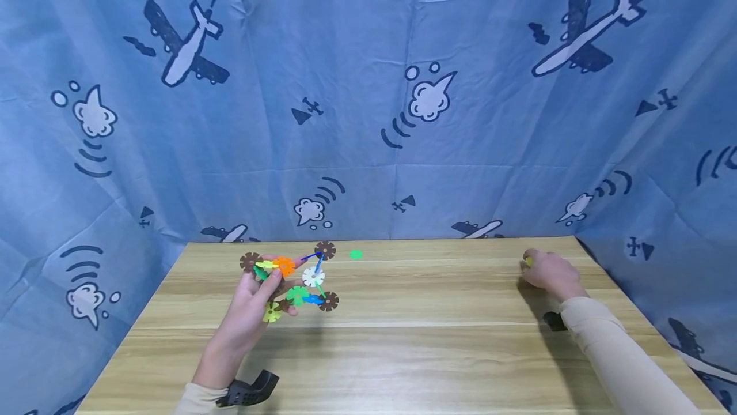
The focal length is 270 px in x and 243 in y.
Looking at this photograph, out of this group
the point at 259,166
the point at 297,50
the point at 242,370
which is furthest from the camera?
the point at 259,166

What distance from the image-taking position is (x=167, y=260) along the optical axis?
708 mm

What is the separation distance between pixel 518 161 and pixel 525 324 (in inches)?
13.87

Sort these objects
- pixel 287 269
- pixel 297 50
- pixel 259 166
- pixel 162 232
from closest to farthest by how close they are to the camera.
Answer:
pixel 287 269
pixel 297 50
pixel 259 166
pixel 162 232

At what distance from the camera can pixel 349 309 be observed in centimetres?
56.3

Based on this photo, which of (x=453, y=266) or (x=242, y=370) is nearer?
(x=242, y=370)

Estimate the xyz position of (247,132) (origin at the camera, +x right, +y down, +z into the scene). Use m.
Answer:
(-0.213, -0.159, 0.531)

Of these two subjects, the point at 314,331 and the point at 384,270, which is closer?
the point at 314,331

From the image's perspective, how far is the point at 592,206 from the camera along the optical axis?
64.9cm

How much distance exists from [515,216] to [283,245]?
580 mm

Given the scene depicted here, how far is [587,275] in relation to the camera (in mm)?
597

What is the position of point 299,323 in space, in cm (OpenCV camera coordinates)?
(-11.5, 25.7, 54.7)

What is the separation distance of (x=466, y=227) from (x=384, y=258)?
0.726 ft

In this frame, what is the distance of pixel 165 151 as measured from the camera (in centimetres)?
55.3

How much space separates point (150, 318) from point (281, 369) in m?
0.30

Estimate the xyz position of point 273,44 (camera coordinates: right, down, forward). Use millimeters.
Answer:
(-132, -282, 431)

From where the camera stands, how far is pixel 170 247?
2.392 ft

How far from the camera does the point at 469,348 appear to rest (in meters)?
0.49

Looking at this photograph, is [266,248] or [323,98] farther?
[266,248]

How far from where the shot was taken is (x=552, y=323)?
476 millimetres

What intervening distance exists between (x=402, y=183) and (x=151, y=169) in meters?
0.54

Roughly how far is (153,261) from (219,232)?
16.2 cm

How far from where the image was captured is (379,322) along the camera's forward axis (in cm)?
53.6
